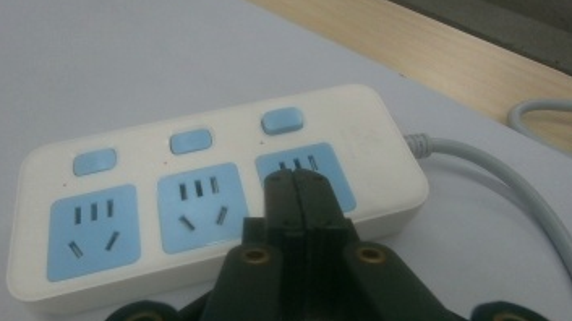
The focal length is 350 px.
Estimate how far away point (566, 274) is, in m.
0.156
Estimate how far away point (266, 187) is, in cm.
10.0
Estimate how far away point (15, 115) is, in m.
0.207
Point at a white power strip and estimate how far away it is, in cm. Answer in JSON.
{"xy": [136, 198], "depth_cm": 14.3}
